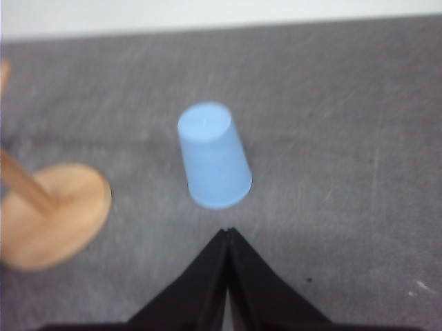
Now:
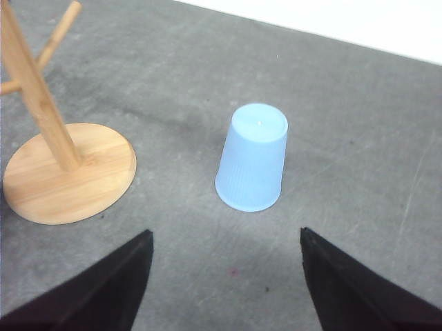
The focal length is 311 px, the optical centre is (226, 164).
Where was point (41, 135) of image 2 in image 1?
[15, 191]
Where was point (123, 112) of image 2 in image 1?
[90, 148]
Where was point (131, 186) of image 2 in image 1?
[110, 215]
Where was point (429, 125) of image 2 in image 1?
[382, 78]
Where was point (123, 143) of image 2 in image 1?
[94, 177]
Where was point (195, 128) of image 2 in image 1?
[160, 143]
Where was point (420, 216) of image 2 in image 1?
[390, 165]
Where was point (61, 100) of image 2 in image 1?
[29, 153]
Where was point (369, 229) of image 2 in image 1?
[343, 191]
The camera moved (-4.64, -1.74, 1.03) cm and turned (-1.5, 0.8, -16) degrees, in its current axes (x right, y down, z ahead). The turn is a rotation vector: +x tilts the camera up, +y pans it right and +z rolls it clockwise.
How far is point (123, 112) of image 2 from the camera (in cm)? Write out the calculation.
Match in image 1: (90, 148)
Lens distortion: small
Without the rotation = (90, 148) rotated by (1.5, -0.8, 16) degrees = (95, 102)
Shift in x = 95 − 123 = -28 px
Pixels from centre = 95 − 226 = -131 px
Depth = (focal length × move right − pixels from centre × move ahead) / shift = (311 × (-4.64) − (-131) × 1.03) / (-28) = (-1443.04 − (-134.93)) / (-28) = -1308.11 / (-28) = 46.7 cm
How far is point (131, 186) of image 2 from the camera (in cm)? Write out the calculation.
Match in image 1: (110, 215)
Lens distortion: small
Without the rotation = (110, 215) rotated by (1.5, -0.8, 16) degrees = (97, 172)
Shift in x = 97 − 131 = -34 px
Pixels from centre = 97 − 226 = -129 px
Depth = (focal length × move right − pixels from centre × move ahead) / shift = (311 × (-4.64) − (-129) × 1.03) / (-34) = (-1443.04 − (-132.87)) / (-34) = -1310.17 / (-34) = 38.5 cm
